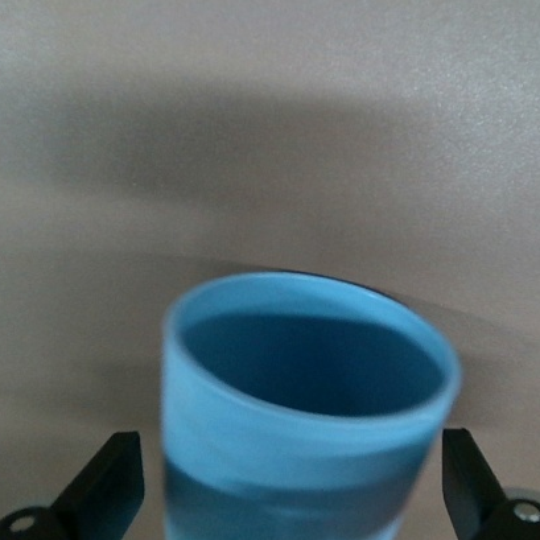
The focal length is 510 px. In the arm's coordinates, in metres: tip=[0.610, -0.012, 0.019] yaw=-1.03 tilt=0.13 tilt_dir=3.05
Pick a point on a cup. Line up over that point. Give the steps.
Cup: pixel (310, 390)
Going straight down, the gripper lands at: (293, 438)
Offset right in the image ~ 0.004 m
Offset up in the image ~ 0.010 m
Image right, in the arm's axes = (cos(yaw), sin(yaw)) = (cos(-1.03), sin(-1.03)) = (0.515, -0.857)
Image up, in the arm's axes = (-sin(yaw), cos(yaw)) = (0.857, 0.515)
Move = offset right * image right + offset up * image up = 0.004 * (0.515, -0.857) + 0.010 * (0.857, 0.515) = (0.011, 0.002) m
Target = tip + move = (0.610, -0.012) + (0.011, 0.002) = (0.621, -0.010) m
Length of the move = sqrt(0.011**2 + 0.002**2) = 0.011 m
Lined up before moving (within 0.02 m)? 0.011 < 0.02, so yes
